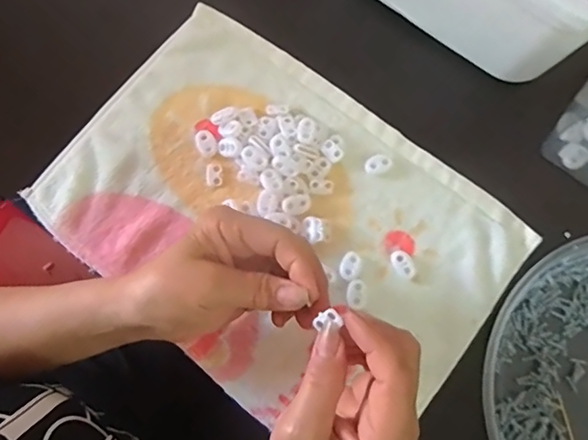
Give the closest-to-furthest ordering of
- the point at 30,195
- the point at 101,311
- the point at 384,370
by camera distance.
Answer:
1. the point at 384,370
2. the point at 101,311
3. the point at 30,195

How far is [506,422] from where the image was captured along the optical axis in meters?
0.378

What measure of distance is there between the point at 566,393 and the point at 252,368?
0.232 meters

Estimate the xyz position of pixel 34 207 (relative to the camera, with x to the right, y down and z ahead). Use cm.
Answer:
(-20.3, -1.0, 38.0)

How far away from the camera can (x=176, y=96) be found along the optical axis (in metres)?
0.408

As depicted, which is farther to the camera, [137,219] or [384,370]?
[137,219]

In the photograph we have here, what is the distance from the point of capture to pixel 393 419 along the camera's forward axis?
0.839 ft

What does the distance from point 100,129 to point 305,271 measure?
0.714 feet

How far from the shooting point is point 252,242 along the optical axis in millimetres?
303

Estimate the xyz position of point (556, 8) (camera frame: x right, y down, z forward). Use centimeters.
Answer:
(16.0, -13.0, 32.4)

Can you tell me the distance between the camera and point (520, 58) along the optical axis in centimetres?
40.0

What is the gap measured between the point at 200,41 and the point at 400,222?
0.223 meters

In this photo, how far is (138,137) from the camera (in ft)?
1.313

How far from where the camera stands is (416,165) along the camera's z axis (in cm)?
41.7

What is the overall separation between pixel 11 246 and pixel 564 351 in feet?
2.599

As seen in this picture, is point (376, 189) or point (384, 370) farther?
point (376, 189)

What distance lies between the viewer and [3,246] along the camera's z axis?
0.803 metres

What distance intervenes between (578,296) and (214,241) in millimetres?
285

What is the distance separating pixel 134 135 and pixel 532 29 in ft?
0.990

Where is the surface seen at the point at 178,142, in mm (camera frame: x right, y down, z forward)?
(-93, -63, 401)

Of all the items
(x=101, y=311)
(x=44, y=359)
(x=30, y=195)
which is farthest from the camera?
(x=30, y=195)

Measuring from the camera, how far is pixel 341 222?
39.8 centimetres
